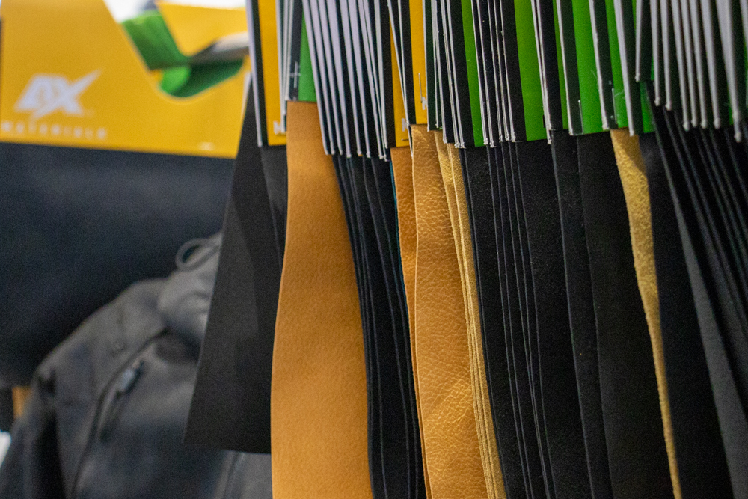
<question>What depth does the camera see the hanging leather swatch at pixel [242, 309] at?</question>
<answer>It's roughly 522 millimeters from the lens.</answer>
